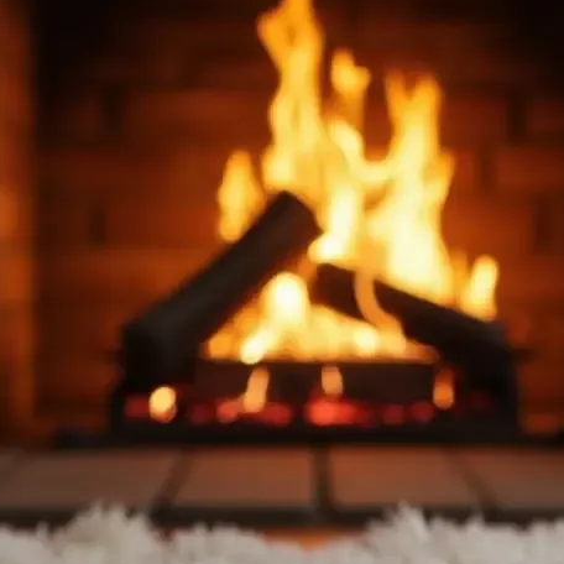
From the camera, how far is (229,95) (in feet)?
11.9

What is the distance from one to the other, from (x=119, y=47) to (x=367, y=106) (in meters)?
0.54

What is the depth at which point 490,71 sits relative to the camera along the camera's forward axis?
363 cm

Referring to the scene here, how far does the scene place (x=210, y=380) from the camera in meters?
3.07

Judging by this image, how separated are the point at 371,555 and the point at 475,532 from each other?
18 centimetres

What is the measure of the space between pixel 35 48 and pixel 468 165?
94cm

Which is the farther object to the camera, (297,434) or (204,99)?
(204,99)

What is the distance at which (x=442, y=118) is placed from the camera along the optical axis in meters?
3.61

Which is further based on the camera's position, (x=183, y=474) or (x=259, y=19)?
(x=259, y=19)

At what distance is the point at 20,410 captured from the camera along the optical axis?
138 inches

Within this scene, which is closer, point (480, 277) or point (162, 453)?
point (162, 453)

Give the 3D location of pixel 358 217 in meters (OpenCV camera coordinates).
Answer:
(0.15, -0.13, 3.34)

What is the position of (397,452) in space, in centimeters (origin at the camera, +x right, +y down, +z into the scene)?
(20, 29, 294)

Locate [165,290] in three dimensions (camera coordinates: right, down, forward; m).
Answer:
(-0.25, 0.02, 3.64)

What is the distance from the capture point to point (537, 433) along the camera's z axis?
9.95 ft

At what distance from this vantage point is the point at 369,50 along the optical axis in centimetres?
362

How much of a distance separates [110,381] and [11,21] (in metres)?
0.79

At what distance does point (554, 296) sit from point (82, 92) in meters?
1.09

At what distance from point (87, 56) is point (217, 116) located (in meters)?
0.30

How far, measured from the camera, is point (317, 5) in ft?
11.9

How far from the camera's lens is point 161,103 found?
3.63m
